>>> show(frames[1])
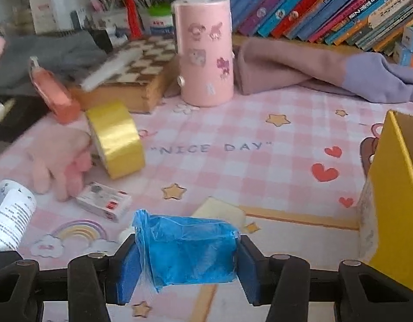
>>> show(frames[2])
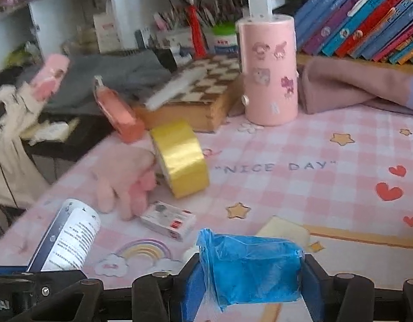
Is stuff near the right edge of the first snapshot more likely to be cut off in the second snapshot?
yes
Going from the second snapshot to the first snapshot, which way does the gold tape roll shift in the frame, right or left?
left
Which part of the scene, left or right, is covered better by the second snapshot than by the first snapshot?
left
